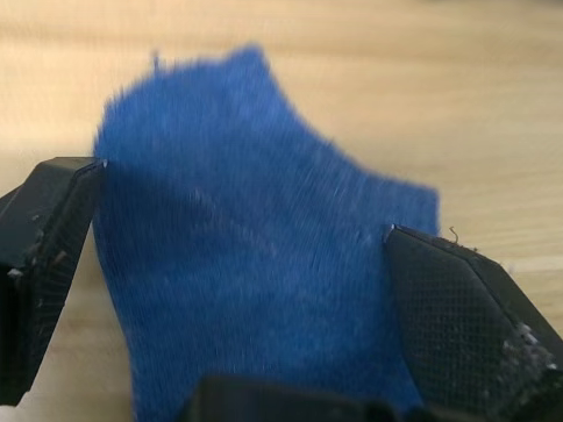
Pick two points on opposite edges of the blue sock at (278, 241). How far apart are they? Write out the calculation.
Real size ≈ 8.3 cm
Edges: (105, 275), (436, 212)
Size in the image = √((436 - 105)² + (275 - 212)²) = 337 px
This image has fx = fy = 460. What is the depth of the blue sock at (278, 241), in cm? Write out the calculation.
Distance from the camera = focal length × real size / size in the image = 460 × 8.3 / 337 = 11.3 cm
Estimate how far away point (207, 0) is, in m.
0.132
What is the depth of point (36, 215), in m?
0.069
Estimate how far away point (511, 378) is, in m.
0.064
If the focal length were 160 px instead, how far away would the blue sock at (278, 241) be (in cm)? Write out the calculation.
Distance from the camera = focal length × real size / size in the image = 160 × 8.3 / 337 = 3.9 cm
